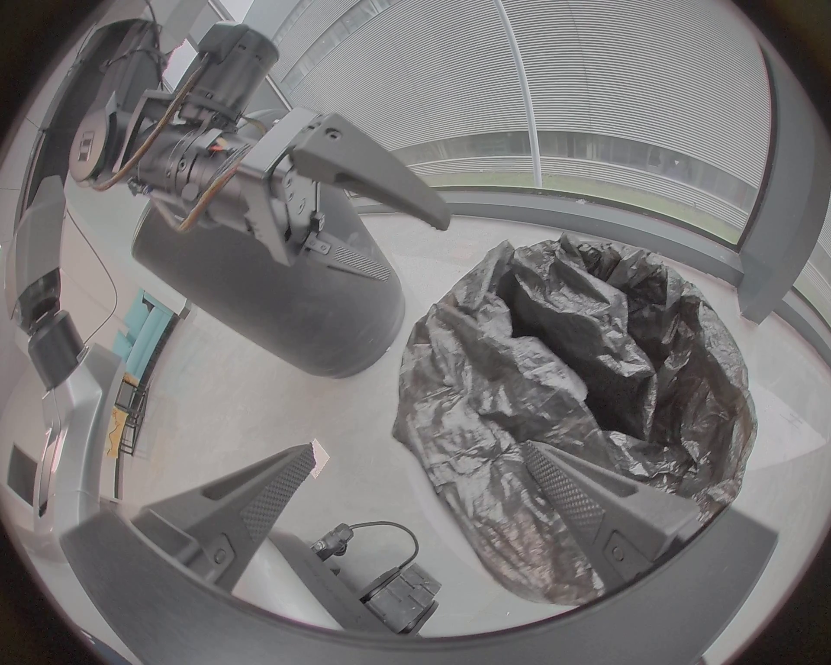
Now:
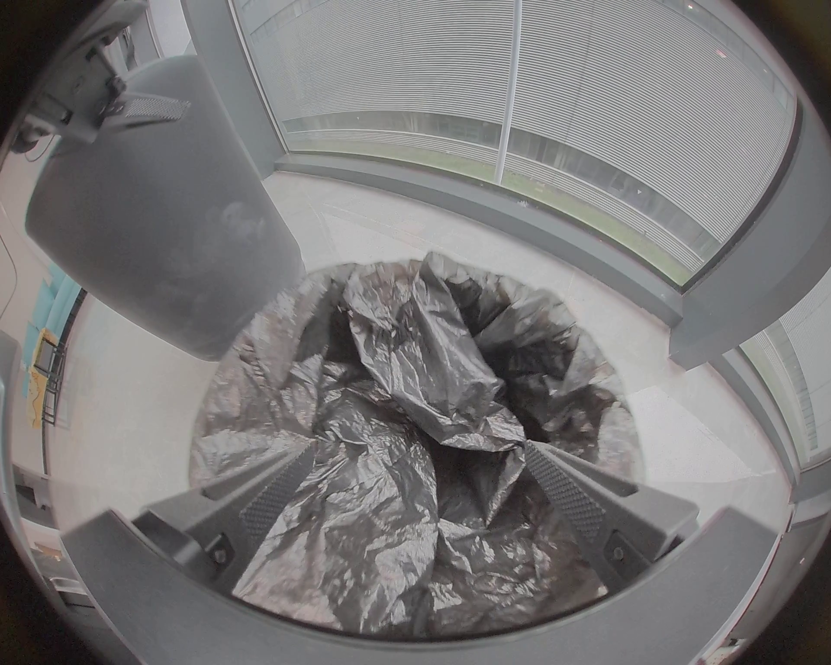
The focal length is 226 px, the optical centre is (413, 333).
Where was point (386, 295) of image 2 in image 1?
[538, 260]
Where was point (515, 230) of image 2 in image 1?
[574, 223]
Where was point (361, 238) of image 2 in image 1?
[442, 257]
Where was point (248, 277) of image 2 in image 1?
[368, 295]
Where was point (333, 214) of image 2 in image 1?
[409, 242]
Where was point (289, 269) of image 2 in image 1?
[394, 288]
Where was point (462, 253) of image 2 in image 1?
hidden
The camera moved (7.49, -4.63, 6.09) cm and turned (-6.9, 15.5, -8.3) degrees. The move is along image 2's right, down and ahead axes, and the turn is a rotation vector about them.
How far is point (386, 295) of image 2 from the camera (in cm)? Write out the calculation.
Match in image 1: (538, 260)
Lens distortion: too large to triangulate
Estimated depth ≈ 11.0 cm
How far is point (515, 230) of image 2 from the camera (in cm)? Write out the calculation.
Match in image 1: (574, 223)
Lens distortion: too large to triangulate
Estimated depth ≈ 42.6 cm
